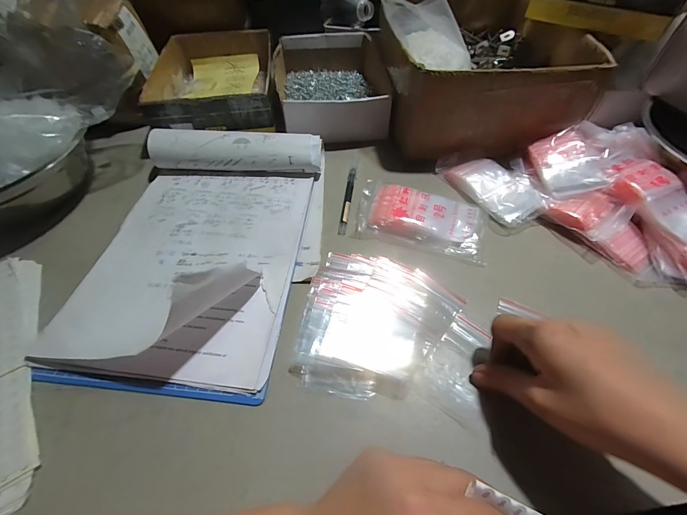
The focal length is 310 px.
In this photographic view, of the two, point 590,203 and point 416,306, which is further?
point 590,203

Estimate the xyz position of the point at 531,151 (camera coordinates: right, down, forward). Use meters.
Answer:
(0.250, -0.141, 0.415)

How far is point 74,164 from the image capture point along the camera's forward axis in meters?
0.428

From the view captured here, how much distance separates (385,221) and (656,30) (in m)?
0.480

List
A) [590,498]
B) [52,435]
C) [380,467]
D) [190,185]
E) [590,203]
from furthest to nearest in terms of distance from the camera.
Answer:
1. [190,185]
2. [590,203]
3. [52,435]
4. [590,498]
5. [380,467]

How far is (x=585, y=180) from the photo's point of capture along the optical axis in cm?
36.7

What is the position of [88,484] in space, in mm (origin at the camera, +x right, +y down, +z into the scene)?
(-190, 169, 232)

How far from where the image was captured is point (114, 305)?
304mm

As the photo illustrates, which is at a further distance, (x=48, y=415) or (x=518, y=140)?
(x=518, y=140)

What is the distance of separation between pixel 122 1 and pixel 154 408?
1.820 ft

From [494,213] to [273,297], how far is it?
277 millimetres

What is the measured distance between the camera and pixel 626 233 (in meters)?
0.349

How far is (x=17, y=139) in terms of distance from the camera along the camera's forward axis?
0.365 m

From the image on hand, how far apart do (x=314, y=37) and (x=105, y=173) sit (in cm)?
42.8

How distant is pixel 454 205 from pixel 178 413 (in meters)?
0.356

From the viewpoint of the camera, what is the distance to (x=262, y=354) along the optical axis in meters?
0.283

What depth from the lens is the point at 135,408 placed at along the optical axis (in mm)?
261

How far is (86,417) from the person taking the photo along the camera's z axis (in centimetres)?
26.0

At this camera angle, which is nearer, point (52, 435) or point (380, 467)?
point (380, 467)

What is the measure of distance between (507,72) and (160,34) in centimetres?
63.6

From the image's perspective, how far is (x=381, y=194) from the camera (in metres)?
0.392

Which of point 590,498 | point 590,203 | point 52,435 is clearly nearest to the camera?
point 590,498

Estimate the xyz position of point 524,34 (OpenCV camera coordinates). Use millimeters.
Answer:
(319, -394, 550)
